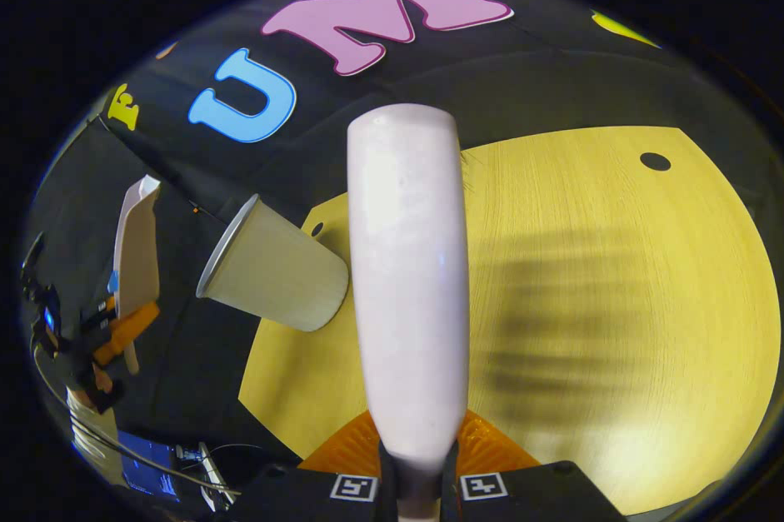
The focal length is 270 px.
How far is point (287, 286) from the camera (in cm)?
40.0
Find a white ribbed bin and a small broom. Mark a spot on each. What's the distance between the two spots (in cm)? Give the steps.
White ribbed bin: at (276, 274), depth ~ 38.0 cm
Small broom: at (409, 274), depth ~ 7.5 cm
Offset in the image plane ~ 21.4 cm
Depth offset = 38.0 - 7.5 = 30.5 cm
Distance = sqrt(offset in the image plane**2 + depth offset**2) = sqrt(21.4**2 + 30.5**2) = 37.3 cm
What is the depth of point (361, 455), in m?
0.079
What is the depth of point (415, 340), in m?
0.078
